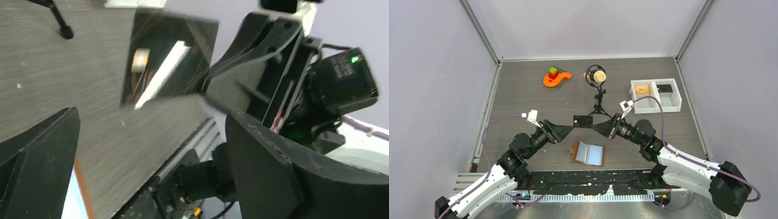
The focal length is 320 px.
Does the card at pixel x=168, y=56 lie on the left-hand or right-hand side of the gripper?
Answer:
right
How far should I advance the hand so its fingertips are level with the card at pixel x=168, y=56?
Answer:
approx. 5.7 centimetres
